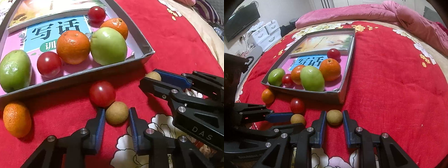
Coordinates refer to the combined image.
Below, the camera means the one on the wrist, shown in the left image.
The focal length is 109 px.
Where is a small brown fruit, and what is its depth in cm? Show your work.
Position in the image: (117, 113)
Opposite edges: (108, 122), (126, 105)
Apparent size = sqrt((126 - 108)**2 + (122 - 105)**2) = 25 px
Physical size ~ 2.7 cm
Distance from the camera = focal length * physical size / apparent size = 109 * 2.7 / 25 = 11.8 cm
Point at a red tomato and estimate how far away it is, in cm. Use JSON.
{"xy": [102, 93], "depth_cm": 11.0}
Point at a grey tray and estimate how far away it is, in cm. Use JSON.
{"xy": [63, 83], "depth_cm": 9.7}
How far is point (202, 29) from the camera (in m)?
0.387
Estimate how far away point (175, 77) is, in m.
0.134
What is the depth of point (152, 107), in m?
0.138
